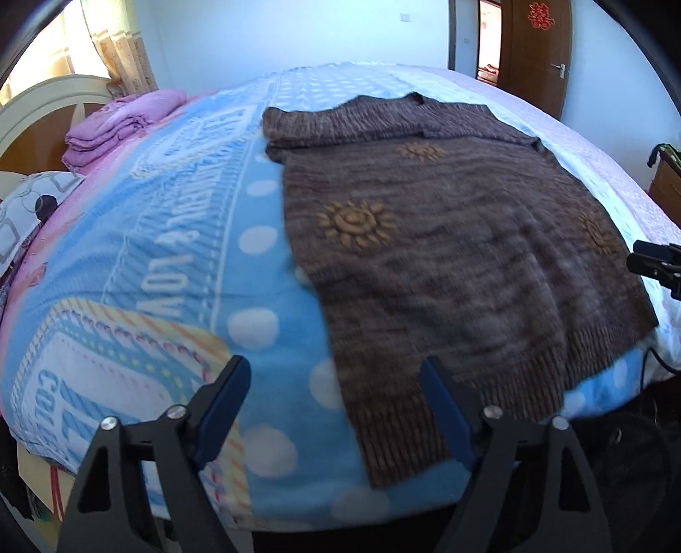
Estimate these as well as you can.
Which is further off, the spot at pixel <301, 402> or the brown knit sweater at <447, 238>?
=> The brown knit sweater at <447, 238>
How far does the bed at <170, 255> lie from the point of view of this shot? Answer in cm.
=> 18.1 cm
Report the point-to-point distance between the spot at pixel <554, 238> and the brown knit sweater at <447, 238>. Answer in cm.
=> 10.6 cm
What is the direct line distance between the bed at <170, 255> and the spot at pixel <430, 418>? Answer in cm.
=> 21.3 cm
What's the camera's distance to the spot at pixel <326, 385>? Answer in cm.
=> 12.7 cm
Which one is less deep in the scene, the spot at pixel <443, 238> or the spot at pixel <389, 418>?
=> The spot at pixel <389, 418>
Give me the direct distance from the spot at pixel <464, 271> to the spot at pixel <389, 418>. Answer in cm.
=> 10.1 cm
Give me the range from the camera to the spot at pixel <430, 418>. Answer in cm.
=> 11.1 cm
